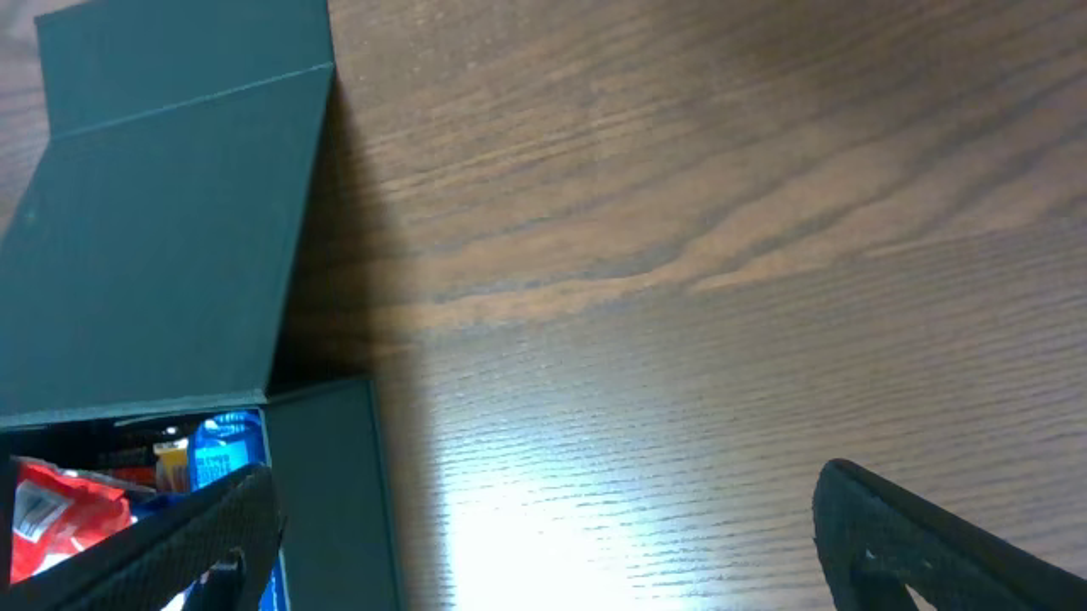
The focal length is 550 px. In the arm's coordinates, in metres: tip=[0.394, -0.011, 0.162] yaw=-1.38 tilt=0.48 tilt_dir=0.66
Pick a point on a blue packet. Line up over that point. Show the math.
Blue packet: at (228, 438)
Going straight down, the gripper lands at: (622, 377)
Gap right in the image ≈ -0.151 m
Gap up in the image ≈ -0.022 m
Image right, in the arm's axes = (cos(yaw), sin(yaw)) = (cos(-1.38), sin(-1.38)) = (0.190, -0.982)
Image up, in the arm's axes = (-sin(yaw), cos(yaw)) = (0.982, 0.190)
Move = gap right × image right + gap up × image up = -0.151 × (0.190, -0.982) + (-0.022) × (0.982, 0.190) = (-0.050, 0.144) m
New position = tip + move = (0.394, -0.011) + (-0.050, 0.144) = (0.344, 0.133) m
Distance to move = √((-0.050)² + 0.144²) = 0.152 m
Lined up already (within 0.02 m)? 0.152 ≥ 0.02, so no
